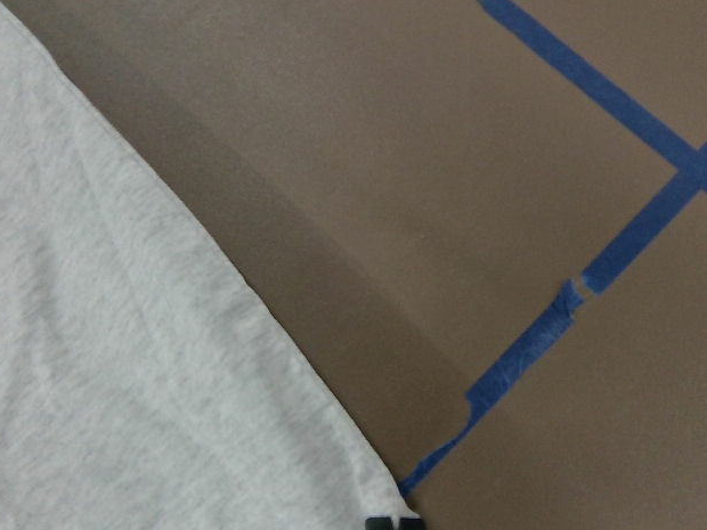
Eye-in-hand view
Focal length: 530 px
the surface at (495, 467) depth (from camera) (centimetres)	19
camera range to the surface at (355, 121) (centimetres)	21
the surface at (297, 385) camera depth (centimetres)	19
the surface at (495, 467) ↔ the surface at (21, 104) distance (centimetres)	24
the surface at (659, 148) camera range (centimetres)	19
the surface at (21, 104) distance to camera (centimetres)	23
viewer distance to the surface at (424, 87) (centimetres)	21
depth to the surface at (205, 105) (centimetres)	22
